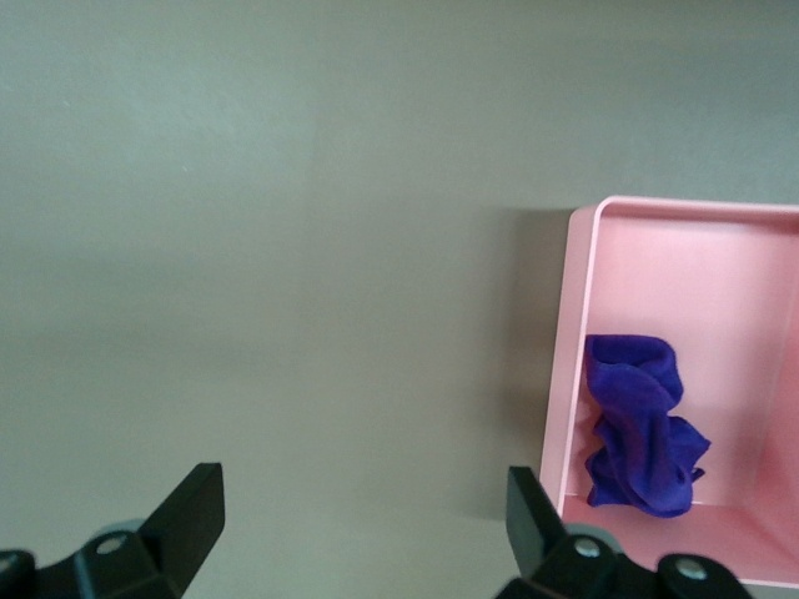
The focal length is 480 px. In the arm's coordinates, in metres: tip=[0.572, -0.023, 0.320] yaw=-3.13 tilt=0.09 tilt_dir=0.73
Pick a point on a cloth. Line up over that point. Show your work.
Cloth: pixel (644, 468)
Where the gripper would land: (409, 305)
Offset right in the picture ≈ 0.214 m
Offset up in the picture ≈ -0.140 m
Picture right, in the arm's axes = (cos(yaw), sin(yaw)) = (cos(-3.13), sin(-3.13)) = (-1.000, -0.012)
Picture up, in the arm's axes = (-sin(yaw), cos(yaw)) = (0.012, -1.000)
Move = offset right * picture right + offset up * picture up = 0.214 * (-1.000, -0.012) + (-0.140) * (0.012, -1.000) = (-0.216, 0.137) m
New position = tip + move = (0.572, -0.023) + (-0.216, 0.137) = (0.356, 0.114) m
Distance to move = sqrt((-0.216)^2 + 0.137^2) = 0.256 m
Lined up before moving (within 0.02 m)? 0.256 >= 0.02, so no
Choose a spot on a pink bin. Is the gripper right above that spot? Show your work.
Pink bin: pixel (700, 275)
Where the gripper would land: (409, 305)
Offset right in the picture ≈ 0.279 m
Offset up in the picture ≈ 0.029 m
Picture right, in the arm's axes = (cos(yaw), sin(yaw)) = (cos(-3.13), sin(-3.13)) = (-1.000, -0.012)
Picture up, in the arm's axes = (-sin(yaw), cos(yaw)) = (0.012, -1.000)
Move = offset right * picture right + offset up * picture up = 0.279 * (-1.000, -0.012) + 0.029 * (0.012, -1.000) = (-0.279, -0.032) m
New position = tip + move = (0.572, -0.023) + (-0.279, -0.032) = (0.293, -0.055) m
Distance to move = sqrt((-0.279)^2 + (-0.032)^2) = 0.281 m
Lined up (within 0.02 m)? 0.281 >= 0.02, so no
